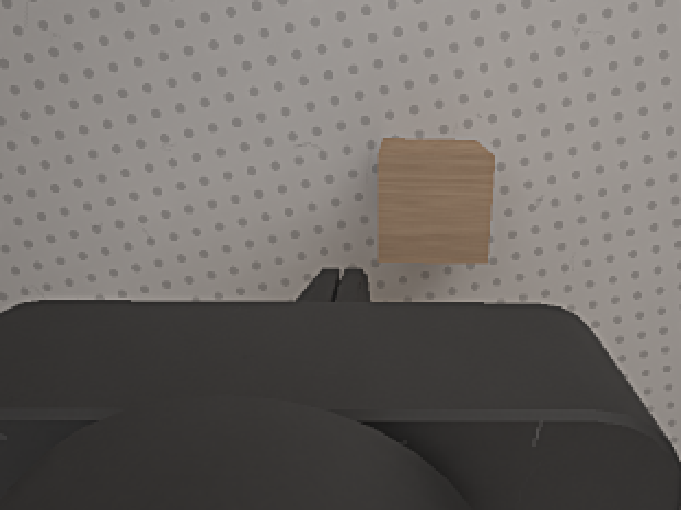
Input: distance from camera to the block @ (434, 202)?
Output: 15.6 cm.
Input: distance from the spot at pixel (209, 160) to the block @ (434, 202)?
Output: 9.7 cm.
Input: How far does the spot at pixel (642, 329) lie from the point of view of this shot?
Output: 20.6 cm.
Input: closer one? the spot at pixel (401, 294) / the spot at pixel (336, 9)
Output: The spot at pixel (336, 9).
